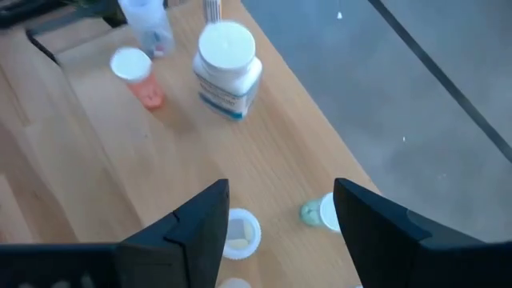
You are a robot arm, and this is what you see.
- How much further along its pointing direction must the tool tip go to reach the level of the large white jar at (228, 67)? Tell me briefly.
- 8.5 cm ahead.
- Is moving up or moving down in the wrist cam view what aims the gripper at the large white jar at (228, 67)? Answer in a sentence.
- Go up to aim at the large white jar at (228, 67).
- Say whether the arm needs to shift left or right to align with the large white jar at (228, 67). Tell me briefly.
- From what I can see, left.
